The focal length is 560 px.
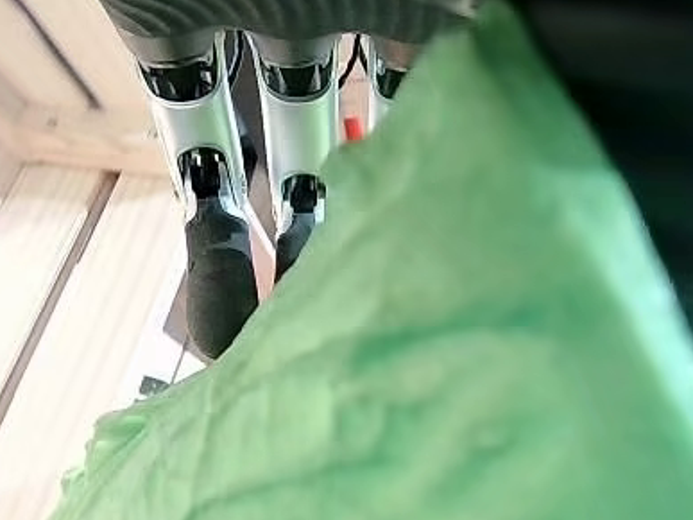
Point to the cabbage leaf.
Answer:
(450,479)

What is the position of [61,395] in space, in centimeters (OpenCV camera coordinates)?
(-17.3, 8.3, 33.6)

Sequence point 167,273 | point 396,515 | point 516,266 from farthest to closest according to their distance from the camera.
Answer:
point 167,273, point 396,515, point 516,266

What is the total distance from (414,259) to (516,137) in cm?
1.7

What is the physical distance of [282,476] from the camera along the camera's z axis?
9.6 centimetres

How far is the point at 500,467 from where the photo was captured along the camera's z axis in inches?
2.28

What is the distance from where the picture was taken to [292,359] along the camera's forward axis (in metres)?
0.10

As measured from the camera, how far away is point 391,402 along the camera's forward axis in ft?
0.29

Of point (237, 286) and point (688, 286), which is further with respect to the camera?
point (237, 286)

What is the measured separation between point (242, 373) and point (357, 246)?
0.153 feet

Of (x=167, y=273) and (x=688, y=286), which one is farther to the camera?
(x=167, y=273)

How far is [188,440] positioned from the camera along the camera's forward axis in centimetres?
10.2

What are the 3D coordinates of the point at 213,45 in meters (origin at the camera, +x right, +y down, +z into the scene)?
(-0.026, -0.041, 0.117)

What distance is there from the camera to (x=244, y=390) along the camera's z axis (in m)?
0.11

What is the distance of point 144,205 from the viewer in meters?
0.40

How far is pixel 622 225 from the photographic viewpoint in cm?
6.1

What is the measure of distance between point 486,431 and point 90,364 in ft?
1.09

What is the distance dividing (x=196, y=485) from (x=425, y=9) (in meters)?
0.09
